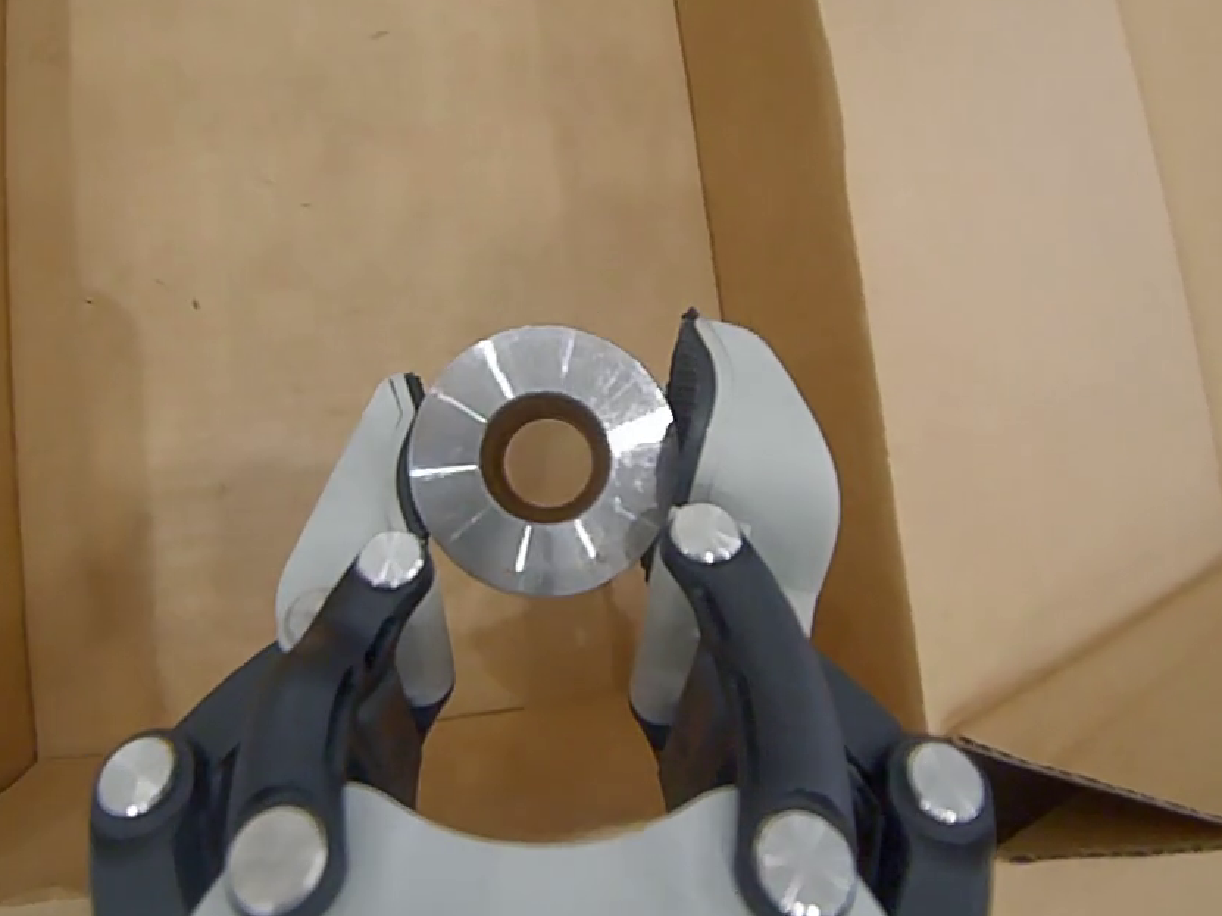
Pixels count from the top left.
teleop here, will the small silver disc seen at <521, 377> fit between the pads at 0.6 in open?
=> nope
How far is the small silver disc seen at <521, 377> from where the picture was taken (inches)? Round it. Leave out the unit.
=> 4
